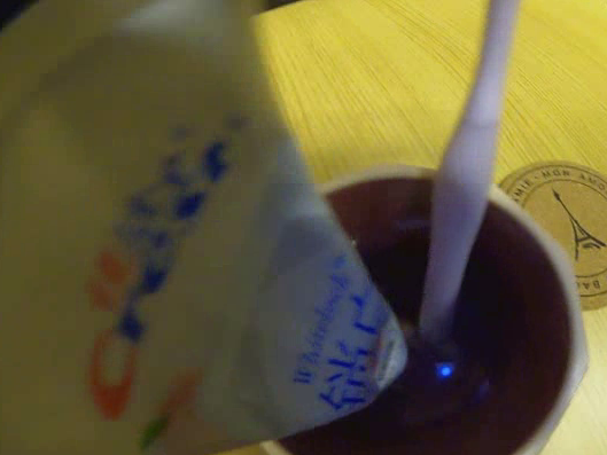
- Is the spot at (390,212) set back farther from the camera than the spot at (531,53)? (Y/N)
- N
- Can you tell if the spot at (414,51) is more than 40 cm away from the camera? (Y/N)
- N
- From the camera's point of view, is the spot at (606,446) or the spot at (504,255) farther away?
- the spot at (606,446)
